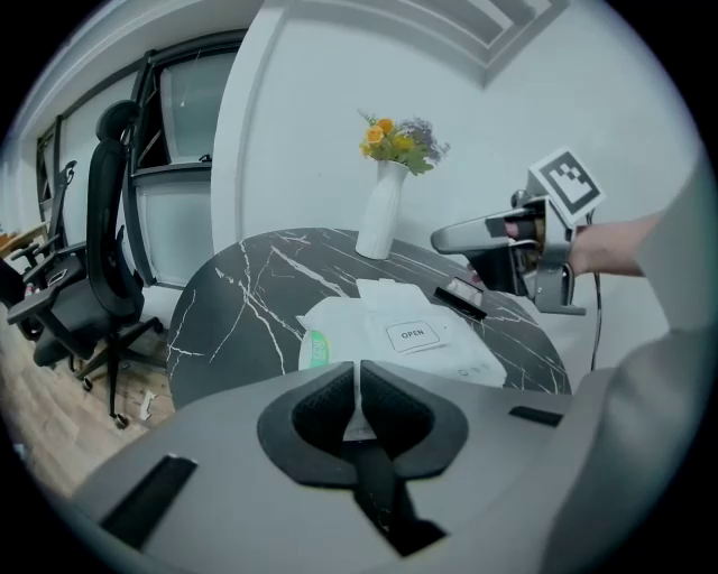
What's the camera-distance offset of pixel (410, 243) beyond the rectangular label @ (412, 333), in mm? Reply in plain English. Depth difference is 590 mm.
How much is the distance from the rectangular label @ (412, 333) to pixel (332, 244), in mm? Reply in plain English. I'd say 385 mm.
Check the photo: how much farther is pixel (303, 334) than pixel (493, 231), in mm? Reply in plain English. by 43 mm
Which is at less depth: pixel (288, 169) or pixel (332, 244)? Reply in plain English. Pixel (332, 244) is the nearer one.
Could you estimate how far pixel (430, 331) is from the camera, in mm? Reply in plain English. About 139 mm.
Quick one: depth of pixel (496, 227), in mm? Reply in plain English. The depth is 131 mm.
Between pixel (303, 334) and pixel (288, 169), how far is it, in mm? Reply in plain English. Just about 641 mm.
